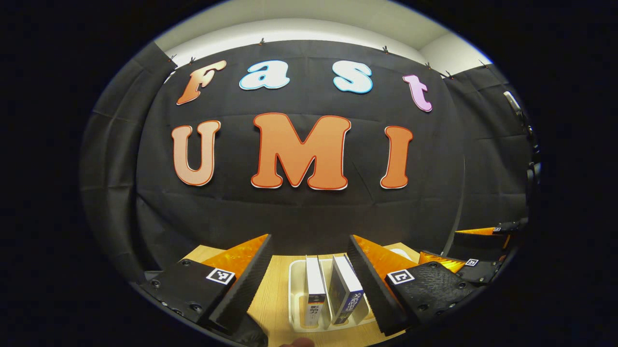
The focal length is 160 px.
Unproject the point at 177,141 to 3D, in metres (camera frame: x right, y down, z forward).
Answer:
(-0.653, -0.201, 0.557)

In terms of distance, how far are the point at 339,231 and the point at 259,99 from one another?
0.728m

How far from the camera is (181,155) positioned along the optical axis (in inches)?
22.28

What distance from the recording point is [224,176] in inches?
22.72

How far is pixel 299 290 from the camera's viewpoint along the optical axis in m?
0.373

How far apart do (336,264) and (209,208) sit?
60.1cm

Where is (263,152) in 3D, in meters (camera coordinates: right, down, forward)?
(-0.164, -0.105, 0.561)

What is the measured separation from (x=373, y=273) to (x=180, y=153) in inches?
33.47

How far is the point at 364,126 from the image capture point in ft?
1.882

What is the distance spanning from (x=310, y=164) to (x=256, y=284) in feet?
1.681

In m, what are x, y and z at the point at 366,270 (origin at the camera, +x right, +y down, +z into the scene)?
(0.041, 0.074, 0.083)

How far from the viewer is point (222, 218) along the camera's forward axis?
1.974 feet

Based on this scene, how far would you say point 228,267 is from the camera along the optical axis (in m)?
0.073

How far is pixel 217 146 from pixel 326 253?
0.734 meters

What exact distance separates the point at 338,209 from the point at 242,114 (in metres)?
0.600

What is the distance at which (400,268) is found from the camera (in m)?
0.071

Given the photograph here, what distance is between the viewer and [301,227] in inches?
24.21

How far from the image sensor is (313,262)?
337 mm
